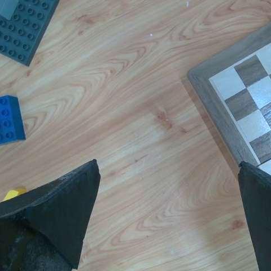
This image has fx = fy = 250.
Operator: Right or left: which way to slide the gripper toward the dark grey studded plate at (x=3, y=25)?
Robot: left
